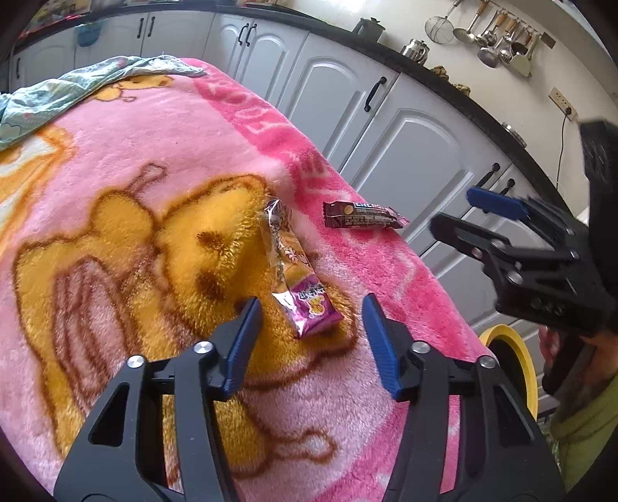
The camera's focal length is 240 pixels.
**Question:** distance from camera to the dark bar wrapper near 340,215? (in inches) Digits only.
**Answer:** 7.3

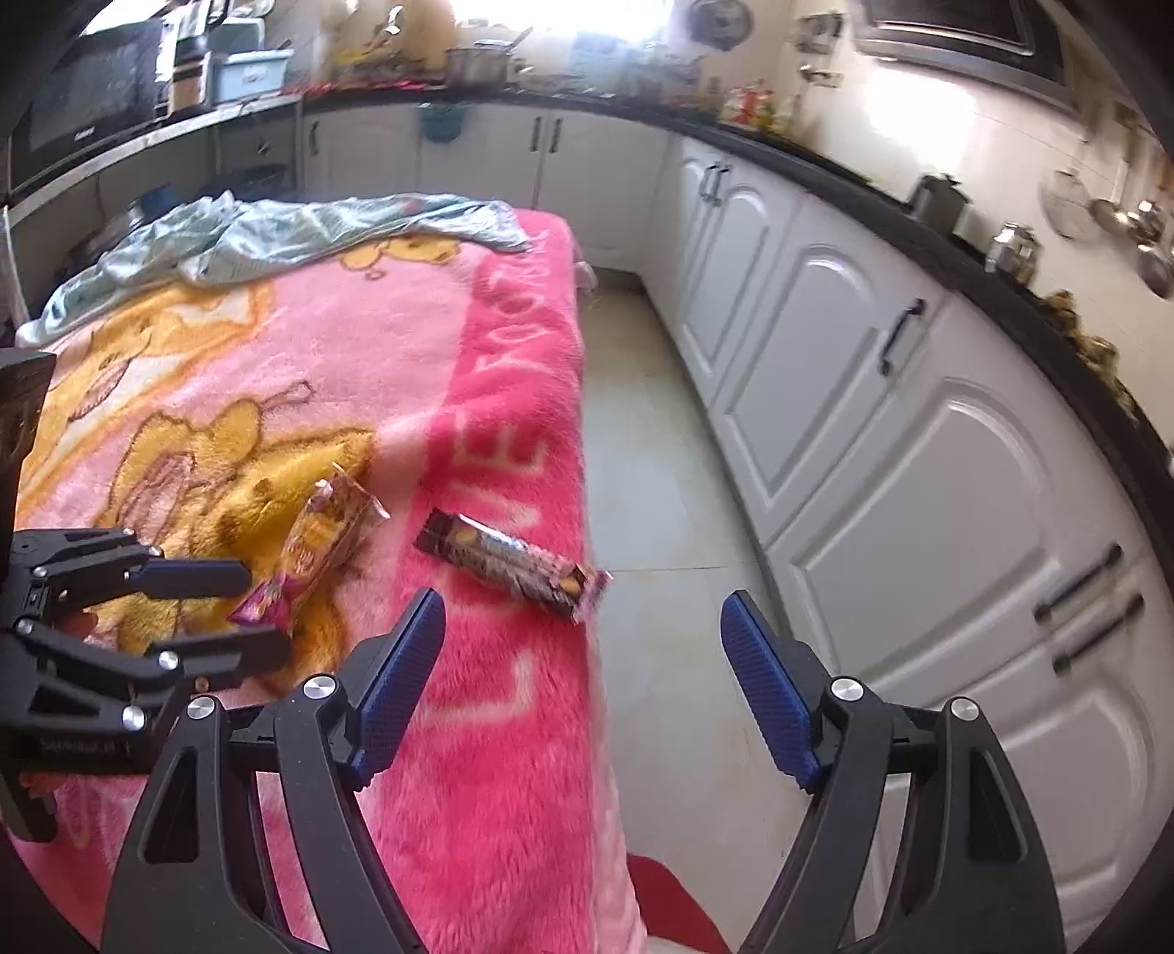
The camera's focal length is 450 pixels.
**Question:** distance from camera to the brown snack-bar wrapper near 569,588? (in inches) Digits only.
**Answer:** 7.1

